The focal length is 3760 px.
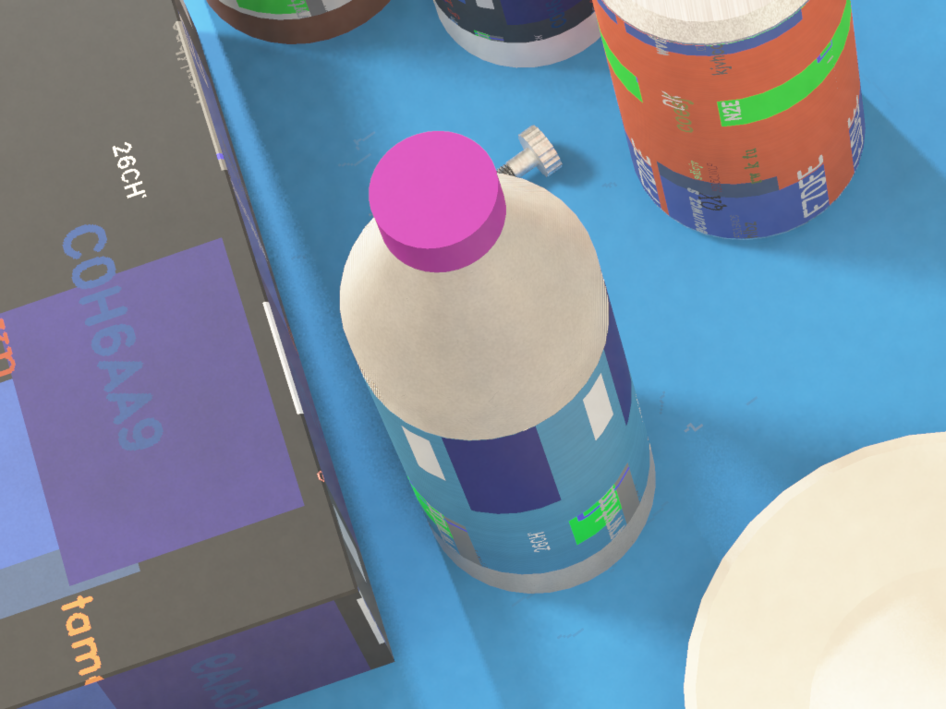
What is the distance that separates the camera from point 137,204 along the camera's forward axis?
1.012 meters

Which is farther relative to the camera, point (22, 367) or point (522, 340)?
point (22, 367)

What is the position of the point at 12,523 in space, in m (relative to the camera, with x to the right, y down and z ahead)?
(-0.120, 0.044, 0.979)

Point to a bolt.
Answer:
[532,155]

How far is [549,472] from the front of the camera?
93.8 cm

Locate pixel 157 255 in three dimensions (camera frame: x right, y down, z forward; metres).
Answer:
(-0.084, -0.027, 1.005)

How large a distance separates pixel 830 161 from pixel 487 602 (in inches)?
5.96

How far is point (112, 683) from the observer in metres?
0.963

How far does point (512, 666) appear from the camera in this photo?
3.288ft

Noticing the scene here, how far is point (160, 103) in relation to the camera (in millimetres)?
1023

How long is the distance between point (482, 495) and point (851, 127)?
6.20 inches

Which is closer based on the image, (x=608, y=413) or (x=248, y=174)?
(x=608, y=413)

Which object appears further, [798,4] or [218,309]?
[218,309]

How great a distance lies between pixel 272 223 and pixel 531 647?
151 millimetres

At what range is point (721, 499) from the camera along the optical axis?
1.013m

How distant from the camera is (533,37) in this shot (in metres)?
1.059

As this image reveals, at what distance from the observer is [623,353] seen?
3.113 feet

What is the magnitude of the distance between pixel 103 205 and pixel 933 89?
0.235 meters
